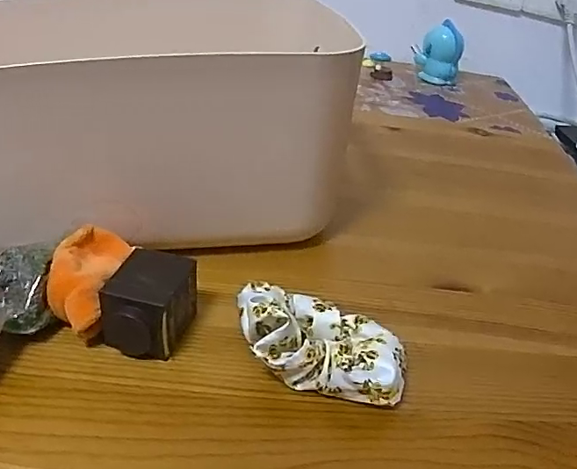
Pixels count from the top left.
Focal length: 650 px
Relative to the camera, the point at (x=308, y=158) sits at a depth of 34.5 cm.
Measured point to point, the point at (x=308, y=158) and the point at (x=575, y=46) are 57.2 cm apart.
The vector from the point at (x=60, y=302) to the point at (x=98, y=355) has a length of 3.1 cm.
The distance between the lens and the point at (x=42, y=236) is 33.7 cm.
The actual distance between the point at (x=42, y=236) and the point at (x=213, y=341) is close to 11.3 cm.
